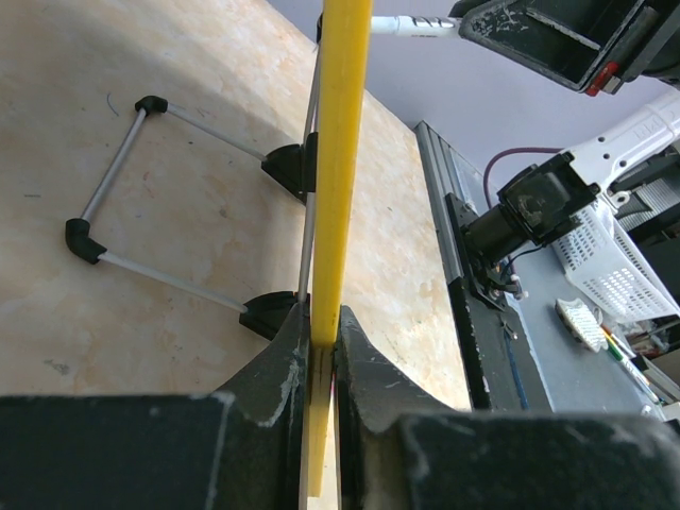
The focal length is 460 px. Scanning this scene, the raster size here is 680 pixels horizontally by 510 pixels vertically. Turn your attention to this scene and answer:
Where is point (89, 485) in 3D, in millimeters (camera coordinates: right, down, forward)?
(-17, 15, 30)

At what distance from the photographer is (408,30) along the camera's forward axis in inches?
9.93

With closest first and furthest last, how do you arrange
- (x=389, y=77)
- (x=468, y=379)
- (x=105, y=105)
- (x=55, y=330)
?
(x=55, y=330), (x=105, y=105), (x=468, y=379), (x=389, y=77)

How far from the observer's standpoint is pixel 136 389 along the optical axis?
0.669 feet

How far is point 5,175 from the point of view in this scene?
21.6cm

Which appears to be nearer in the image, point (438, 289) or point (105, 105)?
point (105, 105)

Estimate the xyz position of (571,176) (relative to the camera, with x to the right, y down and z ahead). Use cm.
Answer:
(25.9, -8.8, 52.2)

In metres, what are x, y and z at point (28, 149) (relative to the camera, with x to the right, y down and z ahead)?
(-0.164, -0.056, 0.233)

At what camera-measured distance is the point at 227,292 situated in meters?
0.277

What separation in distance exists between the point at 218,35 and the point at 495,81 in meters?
0.502

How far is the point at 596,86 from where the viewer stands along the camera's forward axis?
26.6 cm

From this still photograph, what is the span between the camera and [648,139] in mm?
512

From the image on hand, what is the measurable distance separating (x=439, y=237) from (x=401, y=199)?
7.7cm

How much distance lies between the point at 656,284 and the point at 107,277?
106.5 cm

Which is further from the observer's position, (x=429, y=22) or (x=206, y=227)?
(x=206, y=227)

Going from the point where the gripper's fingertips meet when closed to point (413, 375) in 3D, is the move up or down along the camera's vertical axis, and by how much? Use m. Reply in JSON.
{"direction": "down", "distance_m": 0.077}

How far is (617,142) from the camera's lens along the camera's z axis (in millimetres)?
519

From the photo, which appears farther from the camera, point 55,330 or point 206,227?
point 206,227

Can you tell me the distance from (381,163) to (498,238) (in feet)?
0.565

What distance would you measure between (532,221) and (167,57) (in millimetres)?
418

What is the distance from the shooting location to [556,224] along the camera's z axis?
1.723ft

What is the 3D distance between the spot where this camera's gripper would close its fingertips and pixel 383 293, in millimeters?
260

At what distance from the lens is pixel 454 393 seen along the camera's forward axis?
0.396 metres

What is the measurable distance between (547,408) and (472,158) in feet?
1.703

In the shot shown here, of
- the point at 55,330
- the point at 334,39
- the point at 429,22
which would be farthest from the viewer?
the point at 429,22

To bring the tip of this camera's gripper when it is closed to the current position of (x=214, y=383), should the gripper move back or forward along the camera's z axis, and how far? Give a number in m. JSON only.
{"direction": "forward", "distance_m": 0.086}

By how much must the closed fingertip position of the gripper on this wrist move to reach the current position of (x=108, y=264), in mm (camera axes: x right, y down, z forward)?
(-113, -15, 81)
